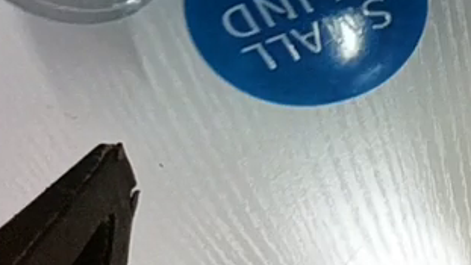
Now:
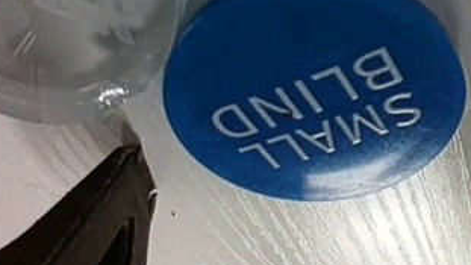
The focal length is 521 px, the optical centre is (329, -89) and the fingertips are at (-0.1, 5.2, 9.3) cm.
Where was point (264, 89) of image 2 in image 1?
out of view
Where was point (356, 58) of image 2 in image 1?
out of view
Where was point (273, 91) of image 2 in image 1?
out of view
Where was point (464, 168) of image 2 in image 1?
[429, 84]
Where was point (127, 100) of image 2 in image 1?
[155, 1]
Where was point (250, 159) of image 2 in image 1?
[251, 60]
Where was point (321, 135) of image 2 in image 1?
[311, 35]
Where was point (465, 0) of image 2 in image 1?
out of view
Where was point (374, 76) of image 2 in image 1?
out of view
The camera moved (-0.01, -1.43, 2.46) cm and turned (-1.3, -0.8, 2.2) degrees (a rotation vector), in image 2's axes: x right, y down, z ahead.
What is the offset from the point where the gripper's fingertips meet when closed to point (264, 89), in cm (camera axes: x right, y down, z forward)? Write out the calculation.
Same point in image 1: out of view, so can't triangulate
Depth by eye ≈ 7.7 cm
Right of the camera ≈ -1.0 cm
Down from the camera ≈ 2.8 cm
From the fingertips = (right, down, depth) - fingertips = (-1.0, 2.8, 7.7) - (-0.1, 5.2, 9.3) = (-0.9, -2.4, -1.6) cm
Between the fingers? no
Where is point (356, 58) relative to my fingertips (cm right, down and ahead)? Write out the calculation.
Same point in image 1: out of view, so can't triangulate
Depth by eye ≈ 7.5 cm
Right of the camera = (x - centre x) × depth / focal length = (356 - 329) × 7.5 / 521 = 0.4 cm
Down from the camera = (y - centre y) × depth / focal length = (58 - (-89)) × 7.5 / 521 = 2.1 cm
From the fingertips = (right, down, depth) - fingertips = (0.4, 2.1, 7.5) - (-0.1, 5.2, 9.3) = (0.5, -3.1, -1.8) cm
Between the fingers? no
